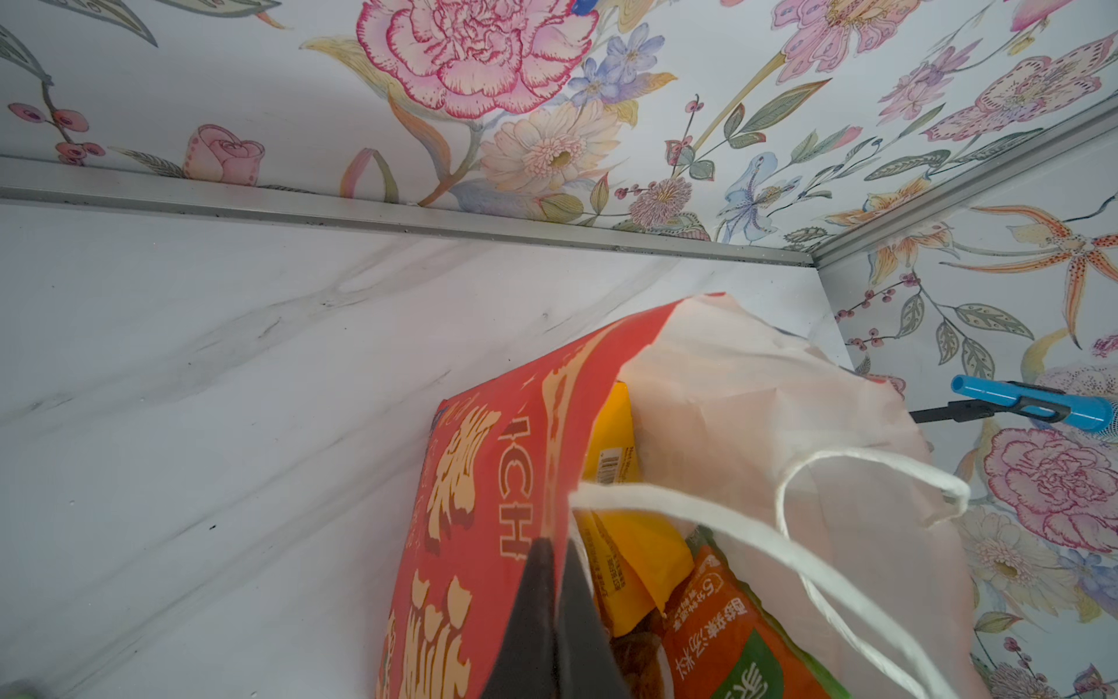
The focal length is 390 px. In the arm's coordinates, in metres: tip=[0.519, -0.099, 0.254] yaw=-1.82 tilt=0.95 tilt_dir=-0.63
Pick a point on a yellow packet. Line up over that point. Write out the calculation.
Yellow packet: at (638, 551)
Spot straight below the gripper: (399, 535)
Error right in the image ≈ 0.104 m
Error up in the image ≈ -0.007 m
Image right, in the arm's axes = (cos(yaw), sin(yaw)) = (cos(-1.82), sin(-1.82)) = (-0.247, -0.969)
Image up, in the arm's axes = (-sin(yaw), cos(yaw)) = (0.969, -0.247)
Move = error right · image right + error up · image up = 0.104 · (-0.247, -0.969) + (-0.007) · (0.969, -0.247) = (-0.032, -0.099) m
Goal = tip + move = (0.519, -0.099) + (-0.032, -0.099) = (0.487, -0.198) m
Distance to move = √((-0.032)² + (-0.099)²) = 0.104 m
Lined up to begin with (within 0.02 m)? 0.104 ≥ 0.02, so no
